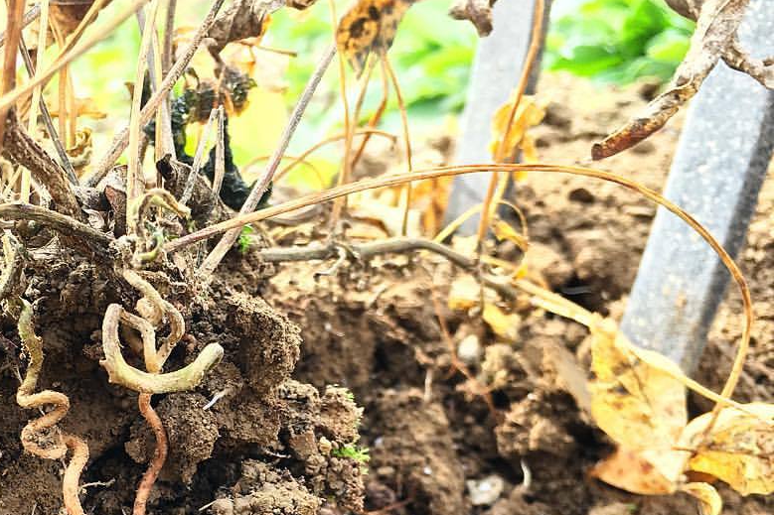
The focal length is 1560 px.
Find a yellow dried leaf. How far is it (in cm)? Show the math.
Pixel: (637, 403)
Edges: (601, 320), (673, 488)
Span in pixels = sqrt((673 - 601)**2 + (488 - 320)**2) = 183 px
True span ~ 5.2 cm
Depth = focal length * true span / span in pixels = 1560 * 5.2 / 183 = 44.3 cm
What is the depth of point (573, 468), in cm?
47.0
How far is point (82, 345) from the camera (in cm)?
35.3
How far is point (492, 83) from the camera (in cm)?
55.4
